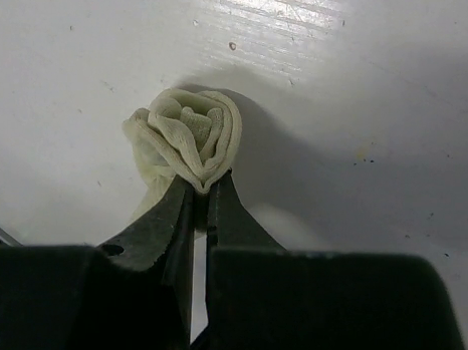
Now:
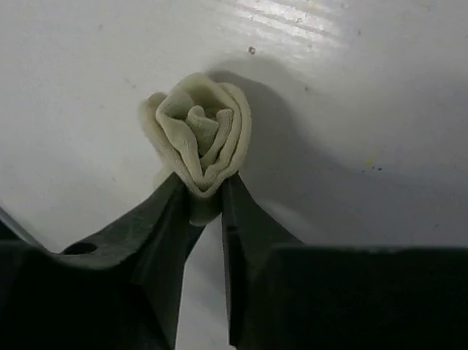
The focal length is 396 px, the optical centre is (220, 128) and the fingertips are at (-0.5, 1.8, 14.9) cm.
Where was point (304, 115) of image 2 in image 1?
[291, 110]
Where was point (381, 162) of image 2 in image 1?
[372, 155]
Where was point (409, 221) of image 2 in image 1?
[403, 211]
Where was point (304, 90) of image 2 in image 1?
[289, 85]
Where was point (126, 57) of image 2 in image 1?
[101, 59]
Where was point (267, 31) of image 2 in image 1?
[247, 25]
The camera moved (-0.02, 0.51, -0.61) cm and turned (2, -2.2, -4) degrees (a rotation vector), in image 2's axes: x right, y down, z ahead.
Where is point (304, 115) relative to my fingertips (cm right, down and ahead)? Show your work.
Match in image 1: (291, 110)
Lens distortion: small
With the camera's turn undone = (291, 110) rotated by (-2, 2.2, 4) degrees = (307, 129)
Disparity in y = 129 - 115 = 14 px
Pixels from centre = 129 - 128 = 1 px
Depth = (focal length * move down - pixels from centre * move ahead) / disparity = (396 * 0.51 - 1 * (-0.61)) / 14 = (201.96 - (-0.61)) / 14 = 202.57 / 14 = 14.5 cm
Right of the camera = (x - centre x) * depth / focal length = (304 - 220) * 14.5 / 396 = 3.1 cm
Down from the camera = (y - centre y) * depth / focal length = (115 - 128) * 14.5 / 396 = -0.5 cm
Offset = (right, down, depth) - fingertips = (3.1, -0.5, 14.5) - (-0.5, 1.8, 14.9) = (3.6, -2.3, -0.4) cm
Would the fingertips close on that exact spot? no
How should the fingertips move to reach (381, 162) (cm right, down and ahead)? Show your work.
Match in image 1: (372, 155)
Lens distortion: small
With the camera's turn undone = (372, 155) rotated by (-2, 2.2, 4) degrees = (387, 181)
Disparity in y = 181 - 162 = 19 px
Pixels from centre = 181 - 128 = 53 px
Depth = (focal length * move down - pixels from centre * move ahead) / disparity = (396 * 0.51 - 53 * (-0.61)) / 19 = (201.96 - (-32.33)) / 19 = 234.29 / 19 = 12.3 cm
Right of the camera = (x - centre x) * depth / focal length = (381 - 220) * 12.3 / 396 = 5.0 cm
Down from the camera = (y - centre y) * depth / focal length = (162 - 128) * 12.3 / 396 = 1.1 cm
Offset = (right, down, depth) - fingertips = (5.0, 1.1, 12.3) - (-0.5, 1.8, 14.9) = (5.5, -0.7, -2.6) cm
Would the fingertips close on that exact spot? no
